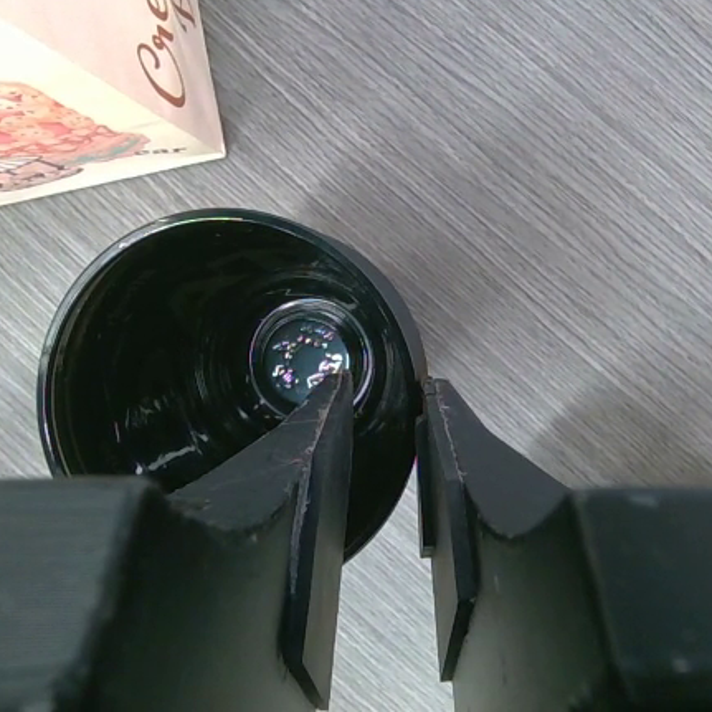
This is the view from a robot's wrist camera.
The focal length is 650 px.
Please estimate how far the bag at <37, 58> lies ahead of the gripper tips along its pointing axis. Approximately 7.1 centimetres.
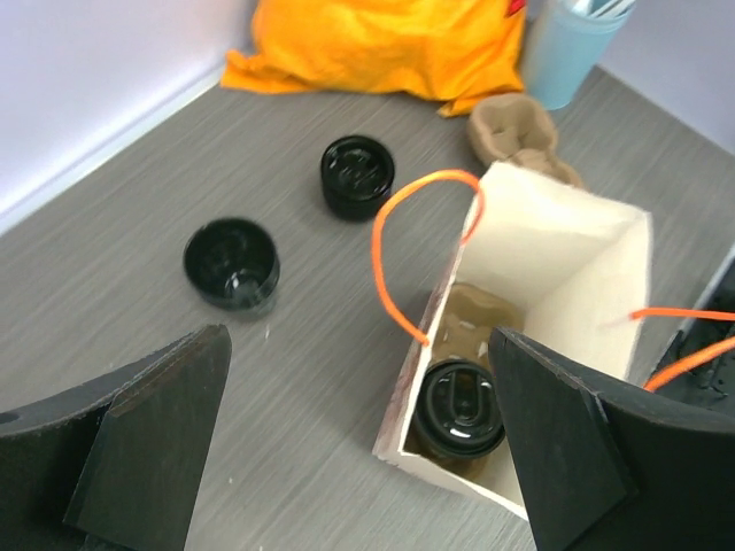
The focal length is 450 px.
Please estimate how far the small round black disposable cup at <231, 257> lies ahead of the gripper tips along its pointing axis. Approximately 25.2 centimetres.
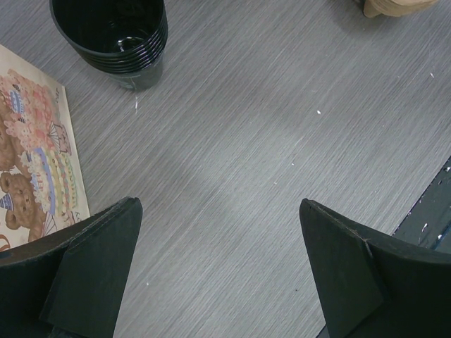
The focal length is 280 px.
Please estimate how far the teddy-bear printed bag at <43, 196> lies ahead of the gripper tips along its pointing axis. Approximately 5.7 centimetres.
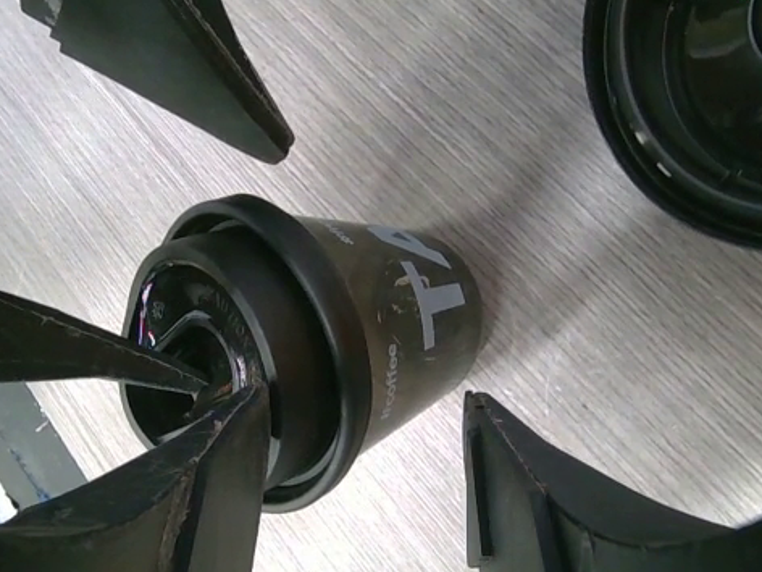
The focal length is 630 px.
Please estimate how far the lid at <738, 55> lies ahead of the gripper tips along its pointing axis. Approximately 4.3 centimetres.
